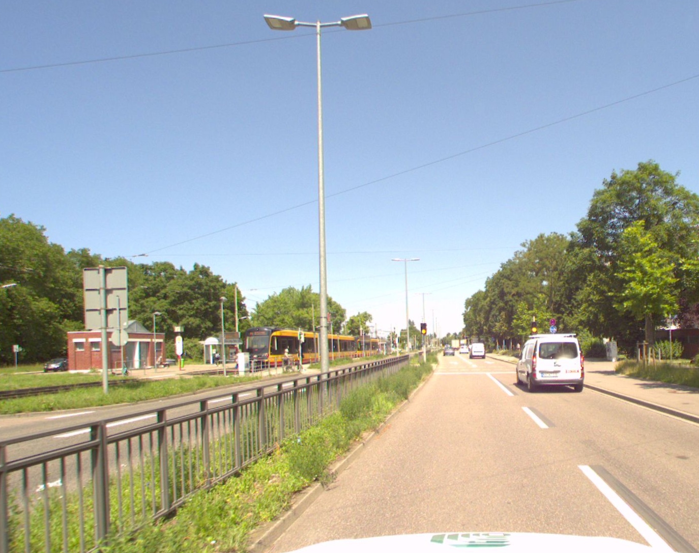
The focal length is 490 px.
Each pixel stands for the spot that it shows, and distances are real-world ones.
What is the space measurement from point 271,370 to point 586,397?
2897cm

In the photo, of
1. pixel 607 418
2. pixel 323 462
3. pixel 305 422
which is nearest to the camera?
pixel 323 462

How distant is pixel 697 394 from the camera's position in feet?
35.3

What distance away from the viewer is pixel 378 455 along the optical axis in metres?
6.79

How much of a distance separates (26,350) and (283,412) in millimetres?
81593

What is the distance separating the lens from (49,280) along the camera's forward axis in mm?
83875

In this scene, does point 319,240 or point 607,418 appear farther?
point 319,240

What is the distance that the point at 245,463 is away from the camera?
5755 millimetres

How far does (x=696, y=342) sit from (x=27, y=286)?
82166 millimetres

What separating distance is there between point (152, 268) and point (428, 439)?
8562 centimetres

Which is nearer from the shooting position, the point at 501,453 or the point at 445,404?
the point at 501,453

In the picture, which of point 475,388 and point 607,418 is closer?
point 607,418

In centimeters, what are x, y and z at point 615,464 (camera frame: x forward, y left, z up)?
(537, -330, -228)

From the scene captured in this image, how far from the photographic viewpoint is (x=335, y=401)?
10262mm

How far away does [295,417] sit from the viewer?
780 cm

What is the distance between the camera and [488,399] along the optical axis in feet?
42.7

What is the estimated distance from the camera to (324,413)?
28.7 ft

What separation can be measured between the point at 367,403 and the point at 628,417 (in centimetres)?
525

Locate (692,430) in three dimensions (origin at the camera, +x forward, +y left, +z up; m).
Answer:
(7.12, -5.81, -2.51)

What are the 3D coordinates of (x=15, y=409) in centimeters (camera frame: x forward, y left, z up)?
(1543, 870, -366)

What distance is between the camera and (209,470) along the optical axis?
4912 mm

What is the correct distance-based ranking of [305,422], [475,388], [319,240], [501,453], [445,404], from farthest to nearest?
[475,388], [445,404], [319,240], [305,422], [501,453]

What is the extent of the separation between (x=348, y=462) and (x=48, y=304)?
81858 millimetres
